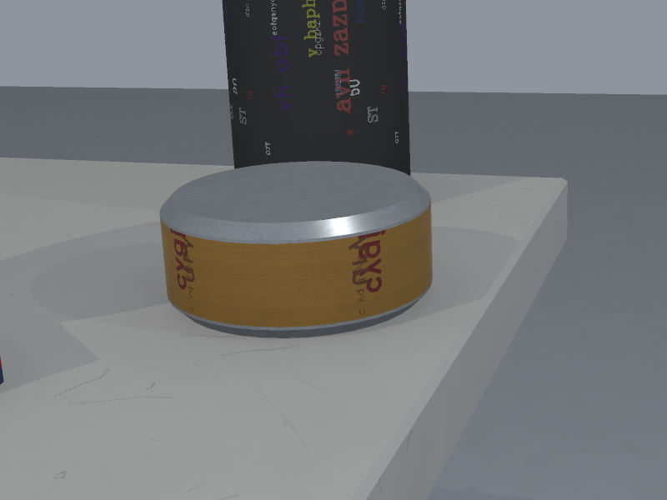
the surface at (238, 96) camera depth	45 cm
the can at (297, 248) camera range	33 cm
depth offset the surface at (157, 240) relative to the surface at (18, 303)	6 cm
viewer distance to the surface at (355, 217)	33 cm
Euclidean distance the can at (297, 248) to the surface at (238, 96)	14 cm
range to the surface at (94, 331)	35 cm
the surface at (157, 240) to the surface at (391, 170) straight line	11 cm
